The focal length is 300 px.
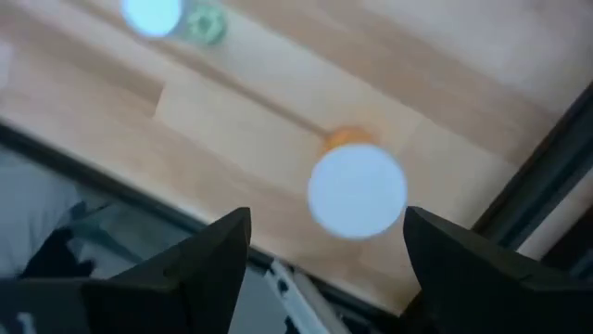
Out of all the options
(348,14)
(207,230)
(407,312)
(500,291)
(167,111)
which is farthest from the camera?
(407,312)

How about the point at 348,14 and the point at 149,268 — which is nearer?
the point at 149,268

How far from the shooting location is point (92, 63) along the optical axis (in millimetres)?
195

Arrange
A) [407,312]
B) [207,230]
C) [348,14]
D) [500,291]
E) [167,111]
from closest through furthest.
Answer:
[500,291] < [207,230] < [348,14] < [167,111] < [407,312]

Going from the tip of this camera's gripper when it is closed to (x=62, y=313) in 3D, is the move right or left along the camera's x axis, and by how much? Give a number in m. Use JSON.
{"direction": "left", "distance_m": 0.039}

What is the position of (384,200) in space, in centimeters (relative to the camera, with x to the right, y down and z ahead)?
(3.8, 1.5, 13.6)

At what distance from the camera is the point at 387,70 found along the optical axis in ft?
0.589

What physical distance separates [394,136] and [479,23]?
78 mm

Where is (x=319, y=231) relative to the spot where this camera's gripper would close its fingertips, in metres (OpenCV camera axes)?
(0.003, 0.027, 0.109)

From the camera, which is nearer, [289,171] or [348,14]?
[348,14]

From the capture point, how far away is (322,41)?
0.178m

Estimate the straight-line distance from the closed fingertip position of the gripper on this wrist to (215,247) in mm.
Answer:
48

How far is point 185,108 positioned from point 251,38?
63mm

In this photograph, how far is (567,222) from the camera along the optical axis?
187 mm

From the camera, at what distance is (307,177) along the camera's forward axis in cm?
20.6

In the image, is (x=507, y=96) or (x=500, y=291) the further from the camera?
(x=507, y=96)

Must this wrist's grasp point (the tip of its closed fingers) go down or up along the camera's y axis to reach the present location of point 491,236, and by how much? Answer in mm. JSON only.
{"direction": "down", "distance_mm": 25}

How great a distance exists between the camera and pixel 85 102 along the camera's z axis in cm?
20.4

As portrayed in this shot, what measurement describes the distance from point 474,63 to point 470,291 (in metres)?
0.151

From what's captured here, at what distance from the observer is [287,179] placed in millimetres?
208

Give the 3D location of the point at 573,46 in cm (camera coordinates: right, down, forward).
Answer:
(15.3, -6.8, 16.6)

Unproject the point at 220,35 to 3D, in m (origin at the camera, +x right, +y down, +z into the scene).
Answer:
(-0.048, -0.081, 0.181)

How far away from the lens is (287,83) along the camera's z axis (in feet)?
0.616

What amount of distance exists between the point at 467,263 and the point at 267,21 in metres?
0.165

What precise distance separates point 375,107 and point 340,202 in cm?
7.8

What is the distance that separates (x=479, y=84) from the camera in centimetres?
17.7

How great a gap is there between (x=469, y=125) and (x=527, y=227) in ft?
0.237
